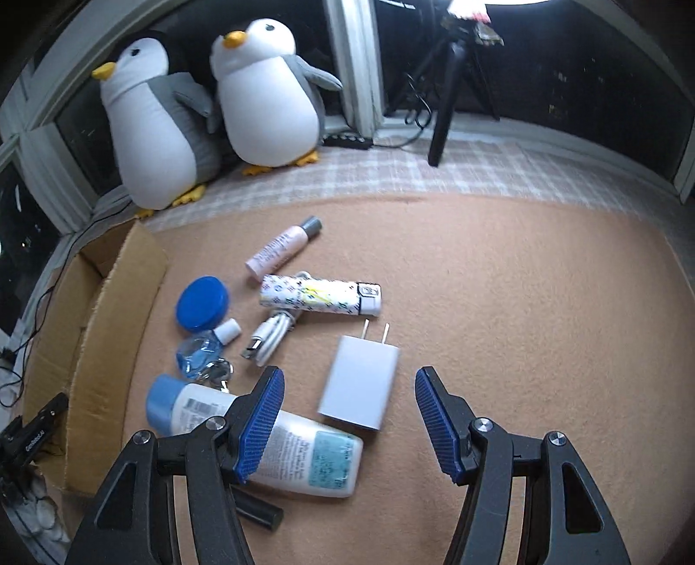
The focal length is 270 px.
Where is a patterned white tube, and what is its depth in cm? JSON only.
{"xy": [321, 298], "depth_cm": 17.4}
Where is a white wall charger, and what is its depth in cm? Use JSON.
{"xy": [360, 383], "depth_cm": 13.6}
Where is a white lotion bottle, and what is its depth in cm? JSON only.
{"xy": [303, 452], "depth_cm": 11.9}
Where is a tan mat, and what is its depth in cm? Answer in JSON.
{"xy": [521, 304], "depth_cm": 16.9}
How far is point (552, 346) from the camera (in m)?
0.15
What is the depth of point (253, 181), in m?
0.31
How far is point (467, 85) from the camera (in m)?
0.28
